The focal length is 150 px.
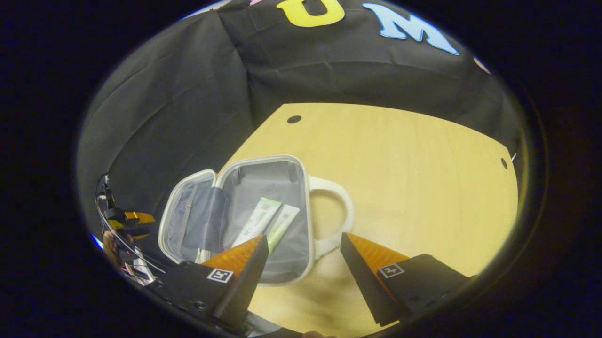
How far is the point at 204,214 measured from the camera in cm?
26.7

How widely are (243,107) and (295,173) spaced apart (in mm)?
850

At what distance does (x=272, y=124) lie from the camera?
598 mm

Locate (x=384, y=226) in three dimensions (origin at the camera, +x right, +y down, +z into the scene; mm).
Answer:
(157, 114, 235)

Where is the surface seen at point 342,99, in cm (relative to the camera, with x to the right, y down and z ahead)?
(20.7, -41.8, 65.1)

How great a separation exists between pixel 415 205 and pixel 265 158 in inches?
13.65

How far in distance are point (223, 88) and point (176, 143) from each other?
465 mm

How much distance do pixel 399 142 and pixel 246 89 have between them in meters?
0.988

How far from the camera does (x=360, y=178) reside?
12.55 inches

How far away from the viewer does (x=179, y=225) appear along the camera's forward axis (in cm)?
27.8

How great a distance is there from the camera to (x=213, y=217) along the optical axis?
0.265 metres

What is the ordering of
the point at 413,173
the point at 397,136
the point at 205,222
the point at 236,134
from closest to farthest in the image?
the point at 205,222 → the point at 413,173 → the point at 397,136 → the point at 236,134

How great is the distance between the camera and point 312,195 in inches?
12.68

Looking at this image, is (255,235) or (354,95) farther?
(354,95)

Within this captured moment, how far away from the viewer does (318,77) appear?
2.016 feet

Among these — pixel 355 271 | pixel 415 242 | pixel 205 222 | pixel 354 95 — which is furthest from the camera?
pixel 354 95

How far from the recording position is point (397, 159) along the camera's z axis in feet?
1.039

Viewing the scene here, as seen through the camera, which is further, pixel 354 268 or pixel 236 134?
pixel 236 134

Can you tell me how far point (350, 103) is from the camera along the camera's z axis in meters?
0.646

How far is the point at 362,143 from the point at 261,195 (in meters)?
0.304

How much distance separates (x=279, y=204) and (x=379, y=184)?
0.223m

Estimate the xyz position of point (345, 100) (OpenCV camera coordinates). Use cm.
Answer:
(22.3, -40.8, 64.8)
